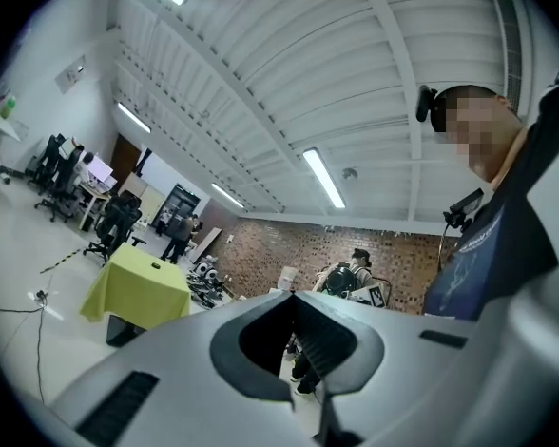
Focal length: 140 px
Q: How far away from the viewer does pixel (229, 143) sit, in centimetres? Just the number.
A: 261.0
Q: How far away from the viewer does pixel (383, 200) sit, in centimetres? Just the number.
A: 220.4
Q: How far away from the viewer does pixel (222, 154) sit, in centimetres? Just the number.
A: 287.1
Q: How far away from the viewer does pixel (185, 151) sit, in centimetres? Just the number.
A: 359.6
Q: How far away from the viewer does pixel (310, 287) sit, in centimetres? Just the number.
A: 257.4
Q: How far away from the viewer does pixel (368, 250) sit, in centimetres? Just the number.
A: 224.6
